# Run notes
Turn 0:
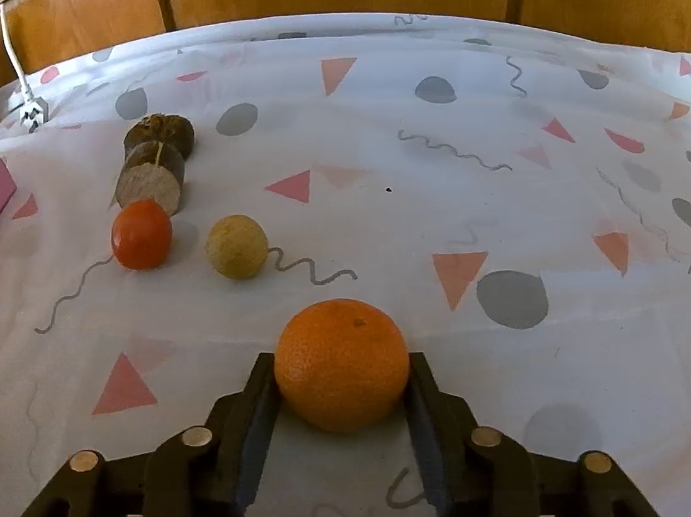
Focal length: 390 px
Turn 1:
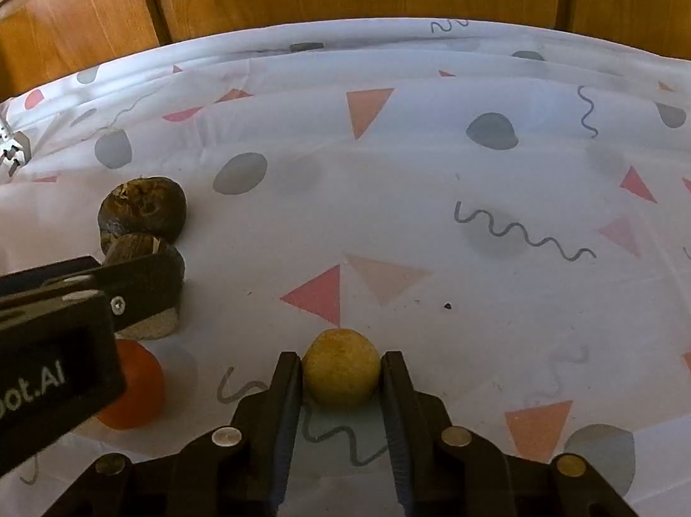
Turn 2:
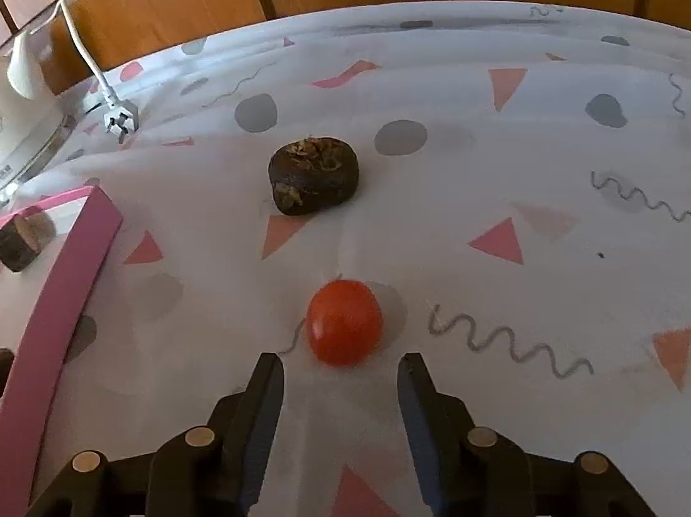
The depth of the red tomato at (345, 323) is 5.1 inches.
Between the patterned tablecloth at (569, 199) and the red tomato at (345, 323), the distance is 5.0 inches.
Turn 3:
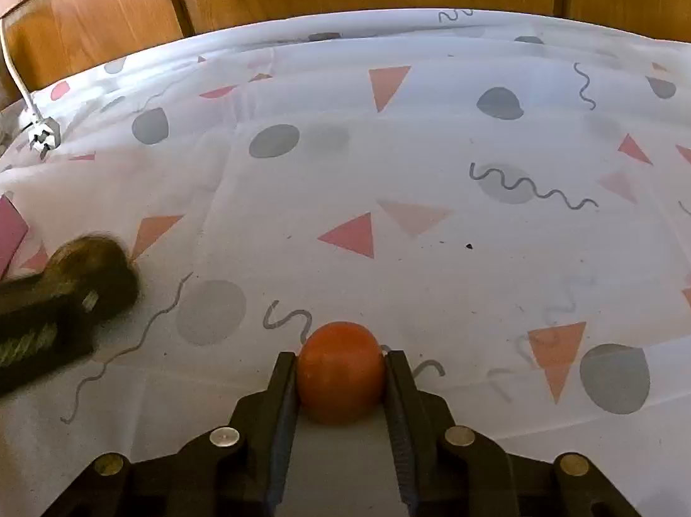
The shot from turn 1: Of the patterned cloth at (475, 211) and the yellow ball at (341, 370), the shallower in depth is the yellow ball.
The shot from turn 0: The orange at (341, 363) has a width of 1.4 inches.
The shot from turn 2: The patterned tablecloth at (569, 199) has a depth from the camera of 6.5 inches.
